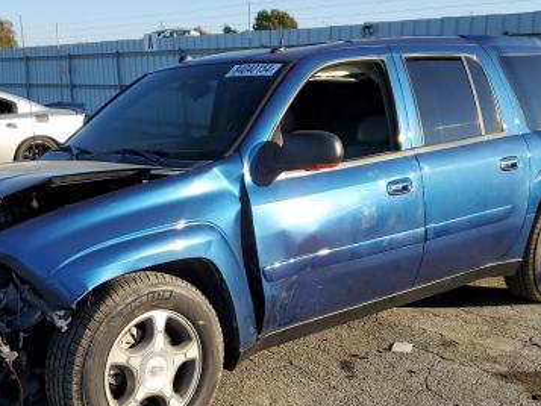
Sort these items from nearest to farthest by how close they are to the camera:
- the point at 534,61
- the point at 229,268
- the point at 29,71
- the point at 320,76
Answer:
the point at 229,268 < the point at 320,76 < the point at 534,61 < the point at 29,71

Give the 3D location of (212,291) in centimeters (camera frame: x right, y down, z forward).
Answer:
(-27, 42, 358)

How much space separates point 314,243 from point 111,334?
3.80ft

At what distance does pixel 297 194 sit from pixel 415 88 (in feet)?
4.03

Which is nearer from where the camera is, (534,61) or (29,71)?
(534,61)

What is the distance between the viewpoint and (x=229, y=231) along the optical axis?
351 centimetres

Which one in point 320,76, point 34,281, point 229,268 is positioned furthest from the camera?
point 320,76

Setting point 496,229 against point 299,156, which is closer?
point 299,156

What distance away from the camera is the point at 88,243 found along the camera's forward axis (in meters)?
3.09

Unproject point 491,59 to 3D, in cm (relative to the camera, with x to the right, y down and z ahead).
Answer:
(148, -95, 519)

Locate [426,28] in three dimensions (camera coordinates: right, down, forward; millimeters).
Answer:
(3034, -3390, 15112)

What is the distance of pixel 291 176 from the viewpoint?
3778 millimetres

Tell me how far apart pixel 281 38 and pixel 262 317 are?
45.8 ft

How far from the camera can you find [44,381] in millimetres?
3179

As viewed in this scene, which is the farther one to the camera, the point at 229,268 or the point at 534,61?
the point at 534,61

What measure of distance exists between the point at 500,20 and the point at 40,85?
14467 millimetres

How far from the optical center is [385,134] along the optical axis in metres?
4.35

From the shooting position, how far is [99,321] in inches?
120

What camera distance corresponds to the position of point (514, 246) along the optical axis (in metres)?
5.13

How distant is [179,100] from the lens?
4.44 meters

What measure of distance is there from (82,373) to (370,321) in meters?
2.53

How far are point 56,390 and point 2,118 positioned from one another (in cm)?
857

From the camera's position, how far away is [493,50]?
5.28 m
